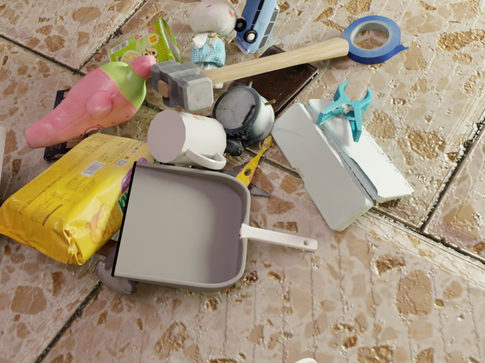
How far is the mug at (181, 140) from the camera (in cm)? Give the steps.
Endpoints: (147, 134), (226, 144)
Physical span ≈ 11.4 cm
Span in the image = √((226 − 147)² + (144 − 134)²) = 80 px
Focal length ≈ 570 px
Distance = focal length × physical span ÷ span in the image = 570 × 11.4 ÷ 80 = 81.2 cm
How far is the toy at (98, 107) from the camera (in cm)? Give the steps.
Endpoints: (24, 131), (145, 91)
Physical span ≈ 20.1 cm
Span in the image = √((145 − 24)² + (131 − 91)²) = 127 px
Distance = focal length × physical span ÷ span in the image = 570 × 20.1 ÷ 127 = 90.2 cm
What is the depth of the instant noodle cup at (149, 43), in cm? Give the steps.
Endpoints: (108, 53), (181, 52)
Physical span ≈ 12.7 cm
Span in the image = √((181 − 108)² + (53 − 52)²) = 73 px
Distance = focal length × physical span ÷ span in the image = 570 × 12.7 ÷ 73 = 99.2 cm
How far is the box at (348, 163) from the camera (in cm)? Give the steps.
Endpoints: (295, 103), (364, 213)
Physical span ≈ 18.4 cm
Span in the image = √((364 − 295)² + (213 − 103)²) = 130 px
Distance = focal length × physical span ÷ span in the image = 570 × 18.4 ÷ 130 = 80.7 cm
